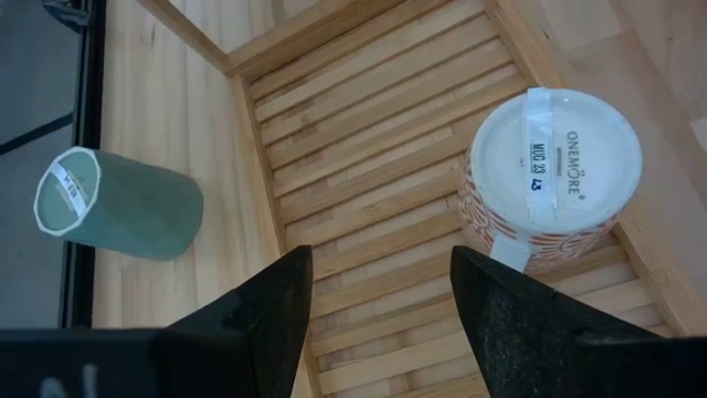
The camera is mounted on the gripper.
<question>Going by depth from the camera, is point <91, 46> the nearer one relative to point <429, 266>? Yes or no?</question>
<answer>no</answer>
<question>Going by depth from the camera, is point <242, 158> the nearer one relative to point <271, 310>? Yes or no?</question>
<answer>no</answer>
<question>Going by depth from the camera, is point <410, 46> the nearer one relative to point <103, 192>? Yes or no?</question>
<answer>no</answer>
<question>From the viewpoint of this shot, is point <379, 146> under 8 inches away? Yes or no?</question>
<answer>no</answer>
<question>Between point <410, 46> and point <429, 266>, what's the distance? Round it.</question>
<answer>8 inches</answer>
